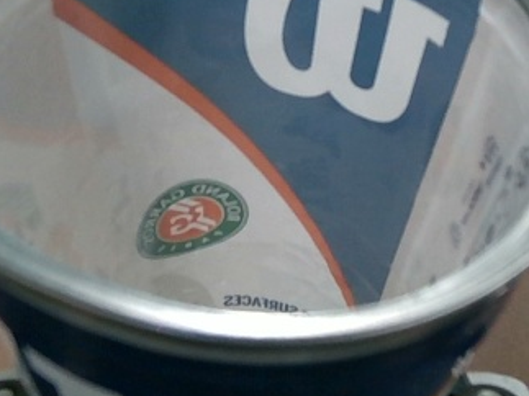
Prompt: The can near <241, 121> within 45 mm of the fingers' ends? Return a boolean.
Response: false

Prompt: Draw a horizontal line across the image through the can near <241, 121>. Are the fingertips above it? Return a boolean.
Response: false

